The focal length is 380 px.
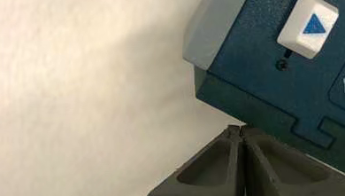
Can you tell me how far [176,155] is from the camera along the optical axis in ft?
0.776

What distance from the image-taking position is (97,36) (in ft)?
0.723

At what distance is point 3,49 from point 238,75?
15.1cm

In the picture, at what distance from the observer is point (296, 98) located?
131 millimetres

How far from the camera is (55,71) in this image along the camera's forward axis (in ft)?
0.744

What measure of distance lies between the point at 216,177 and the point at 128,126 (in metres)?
0.142

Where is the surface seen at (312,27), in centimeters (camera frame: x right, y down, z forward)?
(4.6, -2.3, 11.9)

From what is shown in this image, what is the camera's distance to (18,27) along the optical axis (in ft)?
0.724

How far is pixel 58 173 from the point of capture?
0.243m

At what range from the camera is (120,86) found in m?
0.227

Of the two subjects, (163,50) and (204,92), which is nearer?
(204,92)

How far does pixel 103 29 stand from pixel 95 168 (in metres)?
0.084

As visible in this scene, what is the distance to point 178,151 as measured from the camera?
9.28 inches

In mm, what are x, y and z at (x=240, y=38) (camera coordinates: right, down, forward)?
(23, -20, 128)

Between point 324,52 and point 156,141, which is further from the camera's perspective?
point 156,141

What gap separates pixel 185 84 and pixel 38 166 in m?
0.101

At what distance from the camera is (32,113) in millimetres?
234

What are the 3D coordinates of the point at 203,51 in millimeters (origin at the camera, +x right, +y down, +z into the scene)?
(11, -16, 130)

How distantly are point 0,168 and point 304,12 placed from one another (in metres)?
0.202

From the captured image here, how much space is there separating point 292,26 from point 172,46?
0.105 meters

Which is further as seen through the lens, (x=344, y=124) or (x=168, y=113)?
(x=168, y=113)
